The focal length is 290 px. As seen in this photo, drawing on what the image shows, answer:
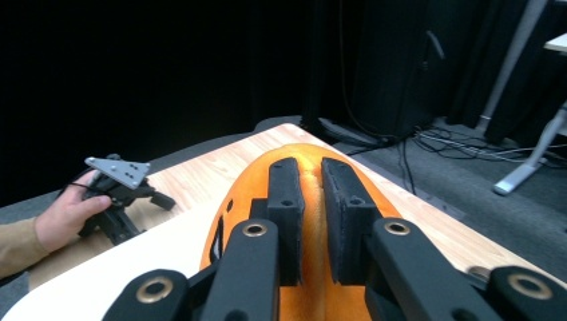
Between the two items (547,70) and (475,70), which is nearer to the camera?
(547,70)

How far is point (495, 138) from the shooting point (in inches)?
74.07

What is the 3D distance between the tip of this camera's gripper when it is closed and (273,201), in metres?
0.036

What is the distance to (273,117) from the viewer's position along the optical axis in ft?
5.975

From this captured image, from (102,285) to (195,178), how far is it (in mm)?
331

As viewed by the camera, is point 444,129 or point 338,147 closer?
point 338,147

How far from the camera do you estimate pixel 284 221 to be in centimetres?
7.6

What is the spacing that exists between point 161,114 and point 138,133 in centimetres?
13.7

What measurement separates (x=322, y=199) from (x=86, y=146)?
1478 millimetres

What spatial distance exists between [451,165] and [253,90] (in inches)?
48.71

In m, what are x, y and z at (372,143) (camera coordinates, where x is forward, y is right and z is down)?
(1.836, 0.564, -0.104)

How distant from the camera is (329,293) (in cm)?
8.8

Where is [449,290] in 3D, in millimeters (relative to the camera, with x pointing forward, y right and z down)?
(50, 29, 23)

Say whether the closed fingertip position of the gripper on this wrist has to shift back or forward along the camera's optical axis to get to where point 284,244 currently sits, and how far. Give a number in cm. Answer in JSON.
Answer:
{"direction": "back", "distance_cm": 3.6}

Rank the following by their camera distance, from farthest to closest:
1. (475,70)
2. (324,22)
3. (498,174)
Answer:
1. (475,70)
2. (498,174)
3. (324,22)

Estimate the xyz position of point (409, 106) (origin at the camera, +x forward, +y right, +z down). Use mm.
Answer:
(1685, 737, -313)

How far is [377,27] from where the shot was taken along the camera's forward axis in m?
1.486

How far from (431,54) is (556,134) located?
2.562 ft

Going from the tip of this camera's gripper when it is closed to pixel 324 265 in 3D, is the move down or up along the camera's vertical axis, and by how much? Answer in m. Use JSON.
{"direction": "down", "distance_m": 0.026}

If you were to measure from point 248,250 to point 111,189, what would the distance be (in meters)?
0.450

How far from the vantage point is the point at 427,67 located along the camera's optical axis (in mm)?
1605

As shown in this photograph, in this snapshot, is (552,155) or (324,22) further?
(552,155)

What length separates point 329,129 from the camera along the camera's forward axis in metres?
1.880

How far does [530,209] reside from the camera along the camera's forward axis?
4.684 feet

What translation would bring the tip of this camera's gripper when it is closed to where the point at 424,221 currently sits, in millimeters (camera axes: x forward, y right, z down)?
(389, 236, 99)

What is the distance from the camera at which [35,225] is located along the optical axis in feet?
1.345

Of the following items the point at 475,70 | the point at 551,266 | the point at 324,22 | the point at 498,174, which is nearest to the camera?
the point at 551,266
